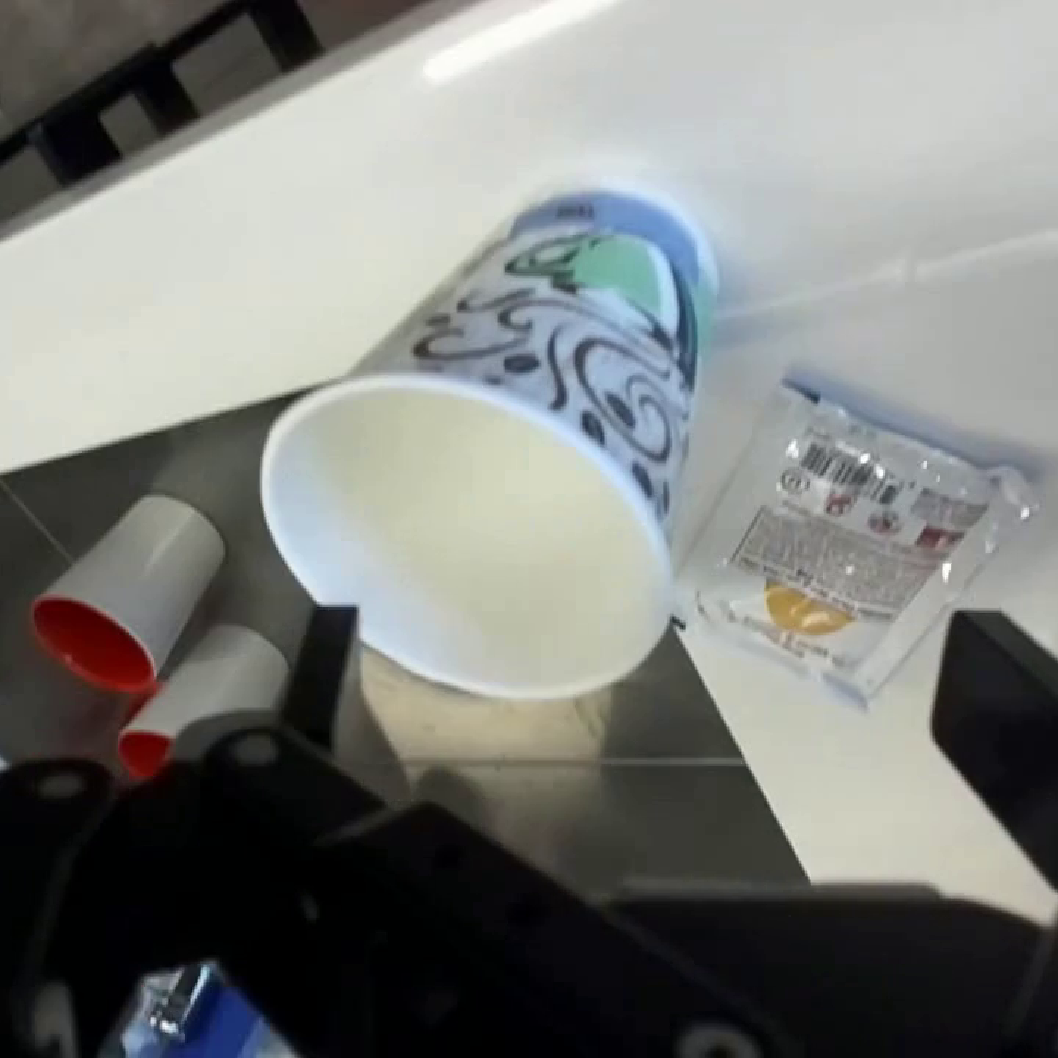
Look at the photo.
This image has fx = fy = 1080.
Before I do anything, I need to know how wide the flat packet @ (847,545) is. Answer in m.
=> 0.071 metres.
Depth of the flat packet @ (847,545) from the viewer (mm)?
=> 309 millimetres.
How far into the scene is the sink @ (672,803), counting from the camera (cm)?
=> 71.1 centimetres.
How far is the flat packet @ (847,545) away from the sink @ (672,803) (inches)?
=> 17.3 inches.
